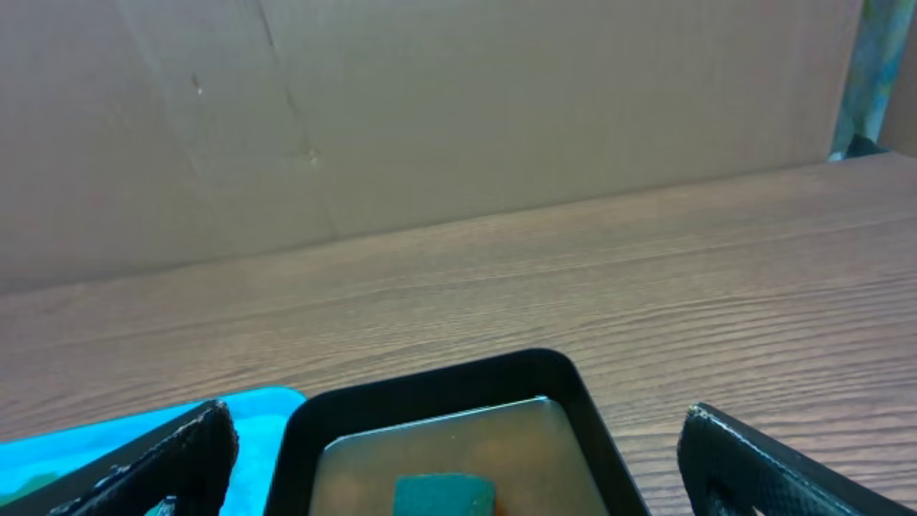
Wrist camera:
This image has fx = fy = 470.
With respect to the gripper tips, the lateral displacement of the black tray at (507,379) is 4 cm right.
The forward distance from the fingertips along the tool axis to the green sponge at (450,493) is 10 cm.
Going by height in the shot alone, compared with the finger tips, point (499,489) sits lower.
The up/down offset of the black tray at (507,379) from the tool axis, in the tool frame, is 14 cm down.
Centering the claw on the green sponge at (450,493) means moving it 0 cm left and 14 cm down.
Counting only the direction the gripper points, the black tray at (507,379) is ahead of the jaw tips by 18 cm.
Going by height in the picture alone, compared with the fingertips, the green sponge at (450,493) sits lower.
